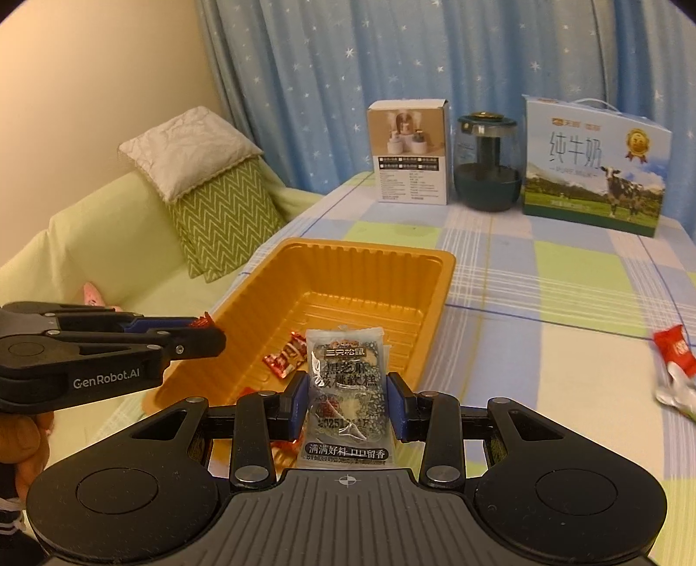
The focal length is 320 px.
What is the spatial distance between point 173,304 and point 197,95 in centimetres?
100.0

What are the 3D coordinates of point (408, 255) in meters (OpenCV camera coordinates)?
(0.065, -0.030, 0.346)

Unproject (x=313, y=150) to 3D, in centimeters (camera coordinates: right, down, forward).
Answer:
(-13.6, -52.6, 122.4)

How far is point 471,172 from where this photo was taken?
1.682ft

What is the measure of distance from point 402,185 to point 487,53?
449mm

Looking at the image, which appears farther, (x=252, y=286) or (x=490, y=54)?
(x=490, y=54)

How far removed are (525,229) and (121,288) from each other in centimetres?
132.1

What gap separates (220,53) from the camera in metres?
1.127

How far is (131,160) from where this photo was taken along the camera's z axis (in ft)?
3.491

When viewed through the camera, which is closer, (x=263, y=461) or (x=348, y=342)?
(x=263, y=461)

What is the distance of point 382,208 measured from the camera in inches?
23.27

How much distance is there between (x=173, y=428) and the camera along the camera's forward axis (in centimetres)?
7.4

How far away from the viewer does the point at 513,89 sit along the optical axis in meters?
0.636

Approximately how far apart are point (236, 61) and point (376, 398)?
5.006 ft

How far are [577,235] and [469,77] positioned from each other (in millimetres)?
506

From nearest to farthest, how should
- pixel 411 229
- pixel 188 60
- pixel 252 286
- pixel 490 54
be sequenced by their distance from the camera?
1. pixel 252 286
2. pixel 411 229
3. pixel 490 54
4. pixel 188 60

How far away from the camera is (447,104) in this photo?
0.527 meters

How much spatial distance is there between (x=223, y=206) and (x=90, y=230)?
0.537 meters

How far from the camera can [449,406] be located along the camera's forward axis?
0.086m

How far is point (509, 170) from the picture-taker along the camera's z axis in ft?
1.598

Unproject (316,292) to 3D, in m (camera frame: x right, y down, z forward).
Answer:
(-0.040, 0.012, 0.419)

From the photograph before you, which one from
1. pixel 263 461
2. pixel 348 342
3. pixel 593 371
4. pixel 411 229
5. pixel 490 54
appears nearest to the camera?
pixel 263 461

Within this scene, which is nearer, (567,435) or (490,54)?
(567,435)
